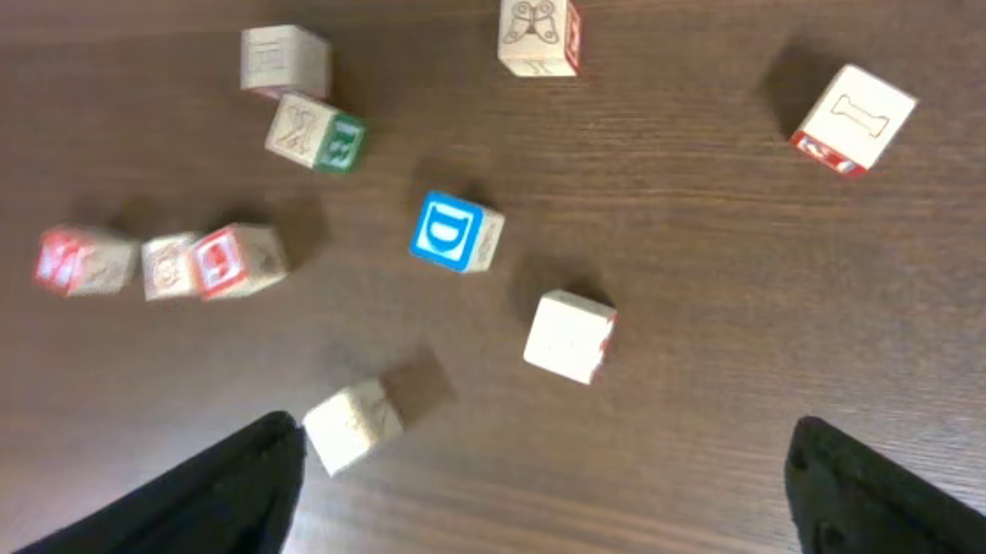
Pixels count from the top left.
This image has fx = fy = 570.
| end effector lateral offset to the bone-marked block seen at (861, 110) | 12.2 centimetres right |
| the bone-marked block seen at (861, 110) observed depth | 21.9 centimetres |
